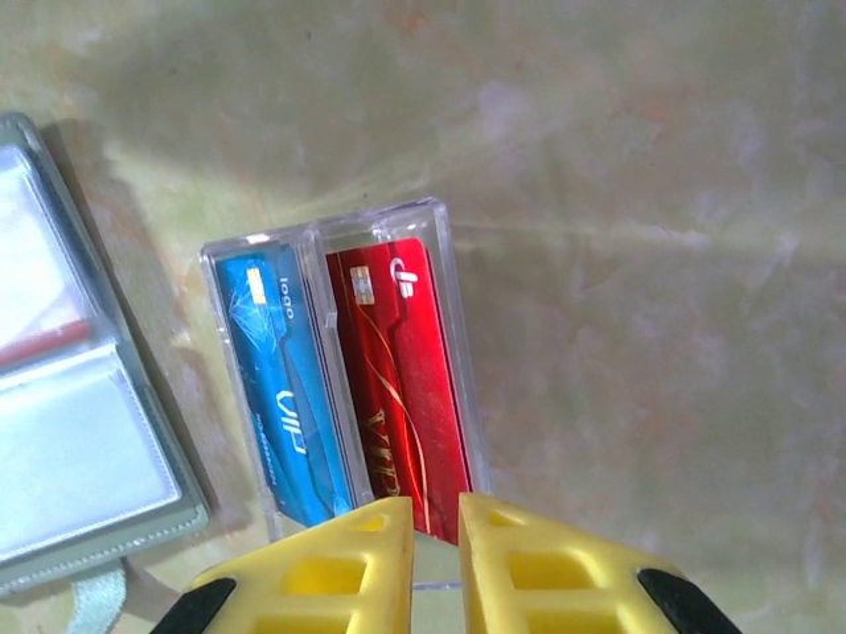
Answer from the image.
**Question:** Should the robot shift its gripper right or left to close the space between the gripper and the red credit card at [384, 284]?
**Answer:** left

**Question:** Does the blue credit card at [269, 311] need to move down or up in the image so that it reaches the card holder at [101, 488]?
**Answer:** down

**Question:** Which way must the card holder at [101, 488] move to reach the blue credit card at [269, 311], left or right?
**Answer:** right

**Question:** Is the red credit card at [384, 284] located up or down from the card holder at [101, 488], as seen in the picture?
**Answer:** up

